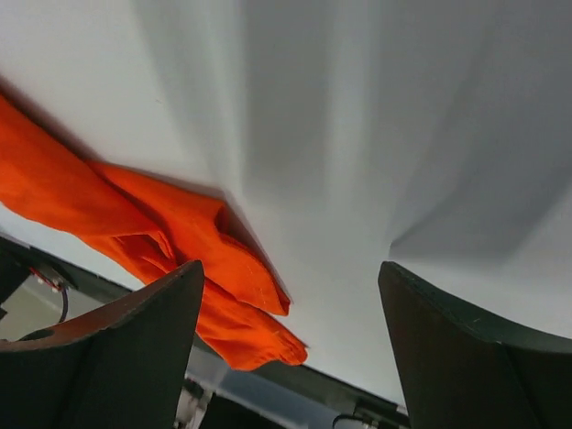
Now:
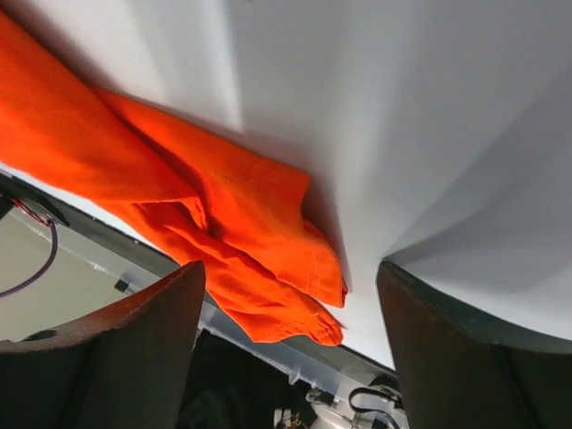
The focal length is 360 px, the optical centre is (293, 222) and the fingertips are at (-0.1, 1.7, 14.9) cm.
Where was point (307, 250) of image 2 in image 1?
[242, 263]
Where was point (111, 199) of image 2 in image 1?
[97, 235]
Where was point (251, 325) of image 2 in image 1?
[228, 353]
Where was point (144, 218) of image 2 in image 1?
[123, 251]
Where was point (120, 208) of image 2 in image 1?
[105, 245]
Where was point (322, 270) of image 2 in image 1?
[260, 281]
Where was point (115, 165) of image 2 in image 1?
[98, 210]
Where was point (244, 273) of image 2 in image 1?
[208, 296]
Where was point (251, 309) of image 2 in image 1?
[224, 334]
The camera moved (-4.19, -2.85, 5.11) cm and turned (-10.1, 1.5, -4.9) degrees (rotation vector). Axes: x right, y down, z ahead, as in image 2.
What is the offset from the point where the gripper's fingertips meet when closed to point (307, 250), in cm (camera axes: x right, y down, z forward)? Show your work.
In image 1: (242, 263)
Lens distortion: small
Corrected for the turn = (242, 263) rotated by (10.1, -1.5, 4.9) degrees = (232, 195)
Shift in x = 232 - 307 = -75 px
Pixels from centre = 232 - 293 = -61 px
Depth = (focal length * move right - pixels from centre * move ahead) / shift = (360 * (-4.19) - (-61) * 5.11) / (-75) = (-1508.4 - (-311.71)) / (-75) = -1196.69 / (-75) = 16.0 cm
Right of the camera = (x - centre x) * depth / focal length = (307 - 293) * 16.0 / 360 = 0.6 cm
Down from the camera = (y - centre y) * depth / focal length = (250 - 222) * 16.0 / 360 = 1.2 cm
From the fingertips = (right, down, depth) - fingertips = (0.6, 1.2, 16.0) - (-0.1, 1.7, 14.9) = (0.7, -0.5, 1.1) cm
Between the fingers? maybe
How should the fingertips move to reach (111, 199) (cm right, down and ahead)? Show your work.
In image 1: (97, 235)
Lens distortion: small
Corrected for the turn = (97, 235) rotated by (10.1, -1.5, 4.9) degrees = (84, 153)
Shift in y = 153 - 199 = -46 px
Pixels from centre = 153 - 222 = -69 px
Depth = (focal length * move down - pixels from centre * move ahead) / shift = (360 * (-2.85) - (-69) * 5.11) / (-46) = (-1026 - (-352.59)) / (-46) = -673.41 / (-46) = 14.6 cm
Right of the camera = (x - centre x) * depth / focal length = (111 - 293) * 14.6 / 360 = -7.4 cm
Down from the camera = (y - centre y) * depth / focal length = (199 - 222) * 14.6 / 360 = -0.9 cm
From the fingertips = (right, down, depth) - fingertips = (-7.4, -0.9, 14.6) - (-0.1, 1.7, 14.9) = (-7.3, -2.6, -0.3) cm
Between the fingers? no
